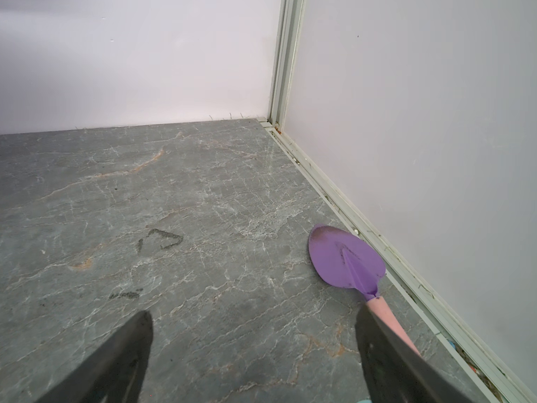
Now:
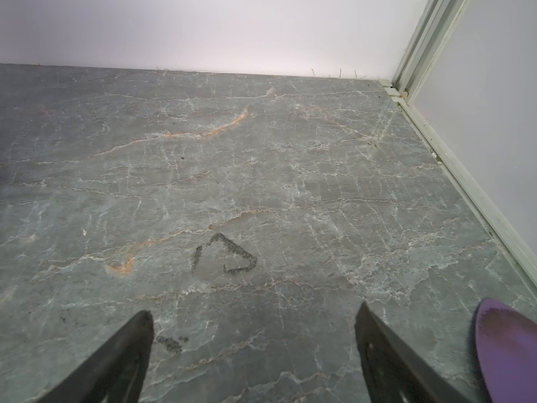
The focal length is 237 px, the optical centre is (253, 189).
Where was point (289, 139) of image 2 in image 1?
[196, 164]
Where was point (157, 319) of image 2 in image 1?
[119, 285]
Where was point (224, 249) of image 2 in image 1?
[159, 236]
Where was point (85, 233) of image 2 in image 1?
[44, 252]
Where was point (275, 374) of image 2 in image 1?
[202, 289]
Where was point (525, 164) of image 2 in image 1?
[335, 154]
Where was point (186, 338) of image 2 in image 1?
[141, 289]
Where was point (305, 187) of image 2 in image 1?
[211, 191]
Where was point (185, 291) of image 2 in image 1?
[135, 265]
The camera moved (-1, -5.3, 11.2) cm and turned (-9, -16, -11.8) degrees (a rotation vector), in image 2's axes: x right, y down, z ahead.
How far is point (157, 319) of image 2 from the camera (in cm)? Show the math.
In image 1: (119, 285)
Lens distortion: small, but non-square pixels can throw off triangulation
Depth by eye ≈ 15.5 cm
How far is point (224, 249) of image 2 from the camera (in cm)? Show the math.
In image 1: (159, 236)
Lens distortion: small
Corrected for the turn = (159, 236) rotated by (9, 16, 11.8) degrees = (227, 184)
Parallax in y = 184 - 249 = -65 px
Pixels from centre = 184 - 189 = -5 px
Depth = (focal length * move down - pixels from centre * move ahead) / parallax = (237 * (-5.3) - (-5) * 11.2) / (-65) = (-1256.1 - (-56)) / (-65) = -1200.1 / (-65) = 18.5 cm
